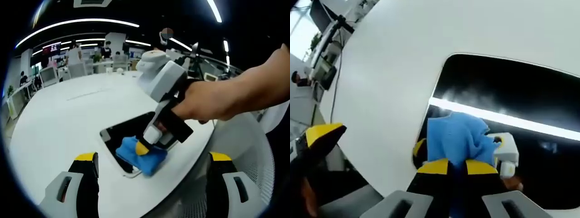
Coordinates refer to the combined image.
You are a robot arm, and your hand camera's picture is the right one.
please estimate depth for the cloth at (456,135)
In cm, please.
11.0 centimetres or so.

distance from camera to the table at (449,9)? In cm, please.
Looks like 21.1 centimetres.

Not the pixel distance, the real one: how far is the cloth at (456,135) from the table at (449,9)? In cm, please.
I'd say 24.3 centimetres.

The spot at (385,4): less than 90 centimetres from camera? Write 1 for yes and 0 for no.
1

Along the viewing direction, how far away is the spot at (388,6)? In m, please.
The spot at (388,6) sits about 0.374 metres away.

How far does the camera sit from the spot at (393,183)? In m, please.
0.166 metres or so.

